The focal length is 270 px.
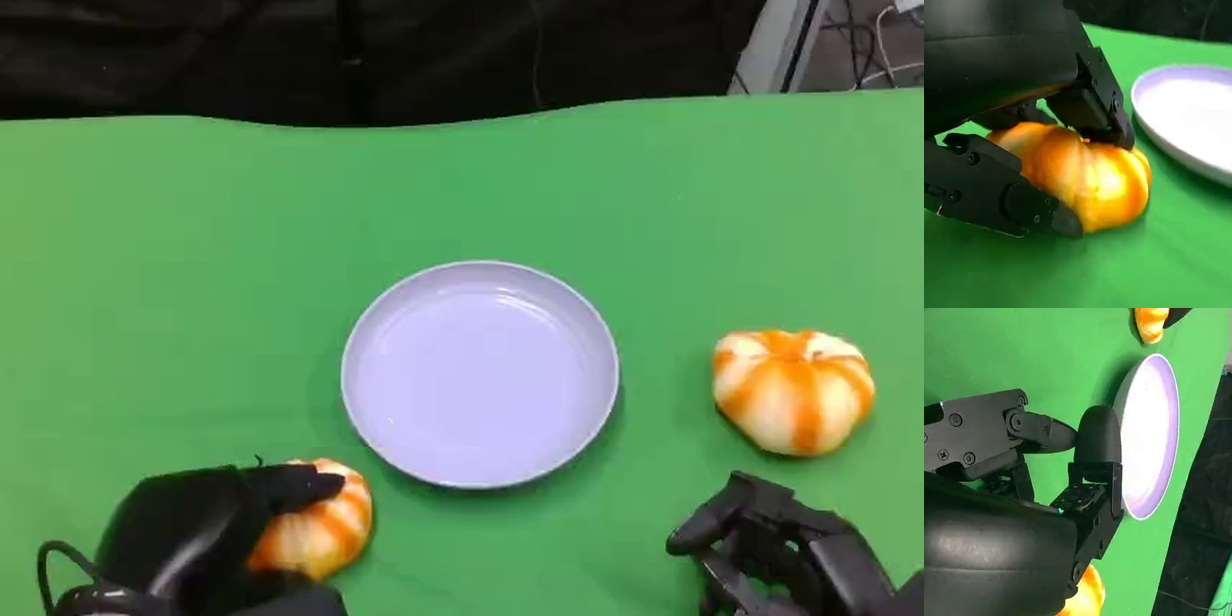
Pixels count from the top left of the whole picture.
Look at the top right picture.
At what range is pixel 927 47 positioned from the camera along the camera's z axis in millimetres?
56

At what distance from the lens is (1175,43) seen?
0.423 metres

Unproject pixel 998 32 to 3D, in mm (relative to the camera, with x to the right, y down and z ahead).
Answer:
(-20, -31, 67)

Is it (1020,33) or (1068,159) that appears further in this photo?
(1068,159)

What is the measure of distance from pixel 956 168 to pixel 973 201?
0.012m

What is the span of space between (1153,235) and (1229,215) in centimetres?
5.3

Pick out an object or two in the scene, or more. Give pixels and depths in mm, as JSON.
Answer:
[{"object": "plate", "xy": [1220, 126], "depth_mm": 233}, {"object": "bread", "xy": [1086, 178], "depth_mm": 126}]

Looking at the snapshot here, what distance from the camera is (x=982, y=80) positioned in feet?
0.211

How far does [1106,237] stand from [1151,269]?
28mm

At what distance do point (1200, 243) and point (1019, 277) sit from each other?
97mm

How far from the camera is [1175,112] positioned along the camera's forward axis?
0.246 metres

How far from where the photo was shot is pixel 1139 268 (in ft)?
0.431

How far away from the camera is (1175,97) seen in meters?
0.266

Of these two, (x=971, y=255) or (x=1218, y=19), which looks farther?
(x=1218, y=19)

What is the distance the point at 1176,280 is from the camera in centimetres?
12.7

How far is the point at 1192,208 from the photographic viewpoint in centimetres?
16.2

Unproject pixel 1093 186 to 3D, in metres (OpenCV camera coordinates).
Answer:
(0.007, 0.016, 0.127)

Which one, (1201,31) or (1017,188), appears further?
(1201,31)
